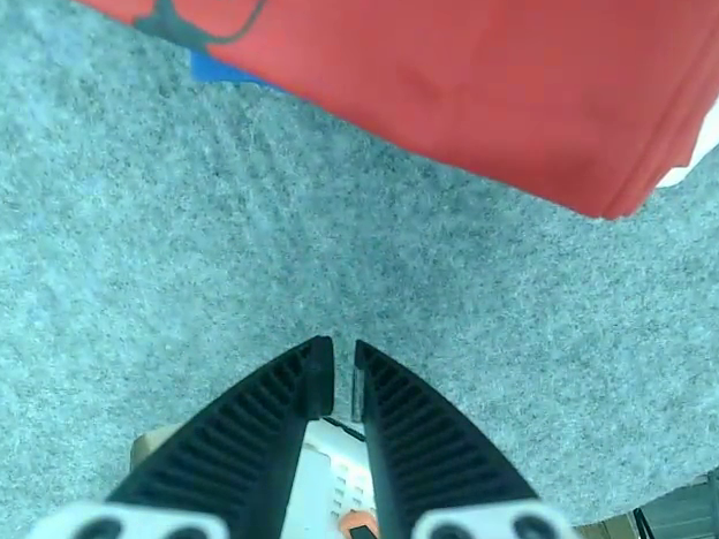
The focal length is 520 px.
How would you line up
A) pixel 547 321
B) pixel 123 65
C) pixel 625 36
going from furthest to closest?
pixel 547 321 > pixel 123 65 > pixel 625 36

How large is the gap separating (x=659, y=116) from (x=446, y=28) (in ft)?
0.153

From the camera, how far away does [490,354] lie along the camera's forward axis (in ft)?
0.744

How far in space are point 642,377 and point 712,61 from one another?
16.4cm

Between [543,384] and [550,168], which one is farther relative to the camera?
[543,384]

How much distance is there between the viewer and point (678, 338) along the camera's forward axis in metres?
0.218

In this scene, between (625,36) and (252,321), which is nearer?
(625,36)

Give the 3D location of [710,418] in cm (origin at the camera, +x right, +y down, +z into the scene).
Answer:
(15.9, 6.8, 23.9)

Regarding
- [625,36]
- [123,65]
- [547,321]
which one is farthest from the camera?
[547,321]

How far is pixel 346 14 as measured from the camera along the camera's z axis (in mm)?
104

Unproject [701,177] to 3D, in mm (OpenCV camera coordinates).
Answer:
(119, -32, 184)

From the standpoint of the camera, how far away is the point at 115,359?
9.56 inches

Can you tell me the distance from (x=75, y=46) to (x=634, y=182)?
17.3 cm

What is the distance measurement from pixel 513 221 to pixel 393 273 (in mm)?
50

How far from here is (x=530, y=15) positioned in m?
0.100

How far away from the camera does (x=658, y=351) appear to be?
222 millimetres

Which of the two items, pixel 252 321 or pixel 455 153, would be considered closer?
pixel 455 153

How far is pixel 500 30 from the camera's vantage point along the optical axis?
0.102m

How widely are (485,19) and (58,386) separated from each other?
25.2 cm

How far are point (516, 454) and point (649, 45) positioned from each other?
208 mm

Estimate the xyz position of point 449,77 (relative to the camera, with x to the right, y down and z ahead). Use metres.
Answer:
(0.019, -0.040, 0.108)

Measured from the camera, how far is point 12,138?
19.0 centimetres

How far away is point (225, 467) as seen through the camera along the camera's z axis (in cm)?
9.0
